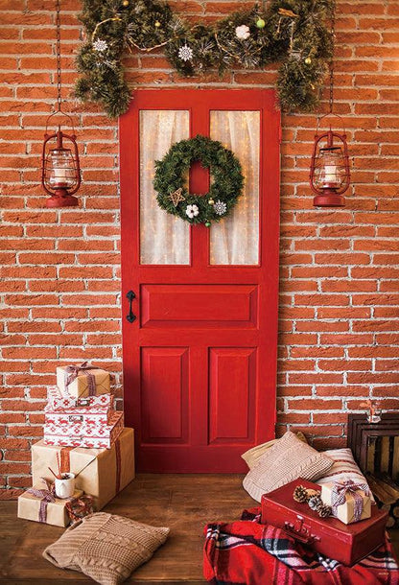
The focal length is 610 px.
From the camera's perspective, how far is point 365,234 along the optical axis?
3570 millimetres

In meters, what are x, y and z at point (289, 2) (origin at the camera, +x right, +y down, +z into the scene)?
(0.48, -1.57, 3.27)

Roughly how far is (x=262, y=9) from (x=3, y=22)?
1450mm

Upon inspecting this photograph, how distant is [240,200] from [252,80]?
2.24ft

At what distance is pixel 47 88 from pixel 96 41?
0.40 meters

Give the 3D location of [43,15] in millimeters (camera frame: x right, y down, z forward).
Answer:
(-873, -1549, 3396)

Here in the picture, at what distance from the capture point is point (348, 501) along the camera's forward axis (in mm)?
2635

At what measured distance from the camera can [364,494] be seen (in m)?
2.72

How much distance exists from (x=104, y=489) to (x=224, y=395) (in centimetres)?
90

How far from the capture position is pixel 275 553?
2627 mm

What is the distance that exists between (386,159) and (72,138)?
179 cm

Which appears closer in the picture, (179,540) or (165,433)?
(179,540)

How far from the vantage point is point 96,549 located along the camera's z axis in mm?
2666

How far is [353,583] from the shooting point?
2.49m

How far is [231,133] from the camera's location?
348 cm

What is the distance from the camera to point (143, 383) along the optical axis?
12.0 ft

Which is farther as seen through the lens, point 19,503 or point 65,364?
point 65,364

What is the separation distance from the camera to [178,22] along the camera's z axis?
3.28 meters

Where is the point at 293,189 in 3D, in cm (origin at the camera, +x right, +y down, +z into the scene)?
(55, -60, 353)

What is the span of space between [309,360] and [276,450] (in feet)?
1.91

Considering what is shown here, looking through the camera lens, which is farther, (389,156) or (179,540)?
(389,156)
